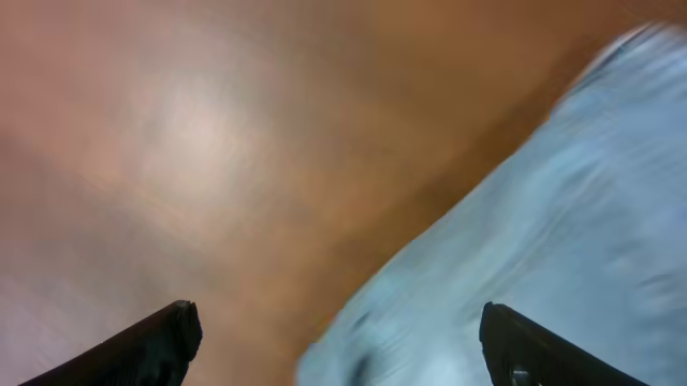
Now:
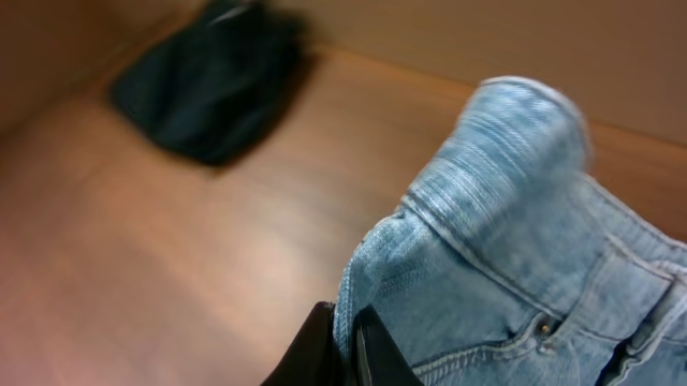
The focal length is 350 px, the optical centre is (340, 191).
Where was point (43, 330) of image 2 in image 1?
out of view
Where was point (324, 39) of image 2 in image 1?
out of view
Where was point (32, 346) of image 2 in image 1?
out of view
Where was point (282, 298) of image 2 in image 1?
[117, 112]
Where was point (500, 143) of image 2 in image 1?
out of view
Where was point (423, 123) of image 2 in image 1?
out of view
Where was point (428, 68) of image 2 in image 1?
out of view
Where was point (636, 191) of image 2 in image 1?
out of view
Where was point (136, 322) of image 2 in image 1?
out of view
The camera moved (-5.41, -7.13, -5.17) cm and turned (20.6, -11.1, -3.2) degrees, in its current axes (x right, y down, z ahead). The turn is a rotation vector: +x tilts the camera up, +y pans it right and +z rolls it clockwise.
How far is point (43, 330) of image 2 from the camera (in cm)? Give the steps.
Same point in image 1: out of view, so can't triangulate
Estimated depth ≈ 37.6 cm
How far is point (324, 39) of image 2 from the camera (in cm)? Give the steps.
Same point in image 1: out of view, so can't triangulate
Estimated depth ≈ 52.4 cm
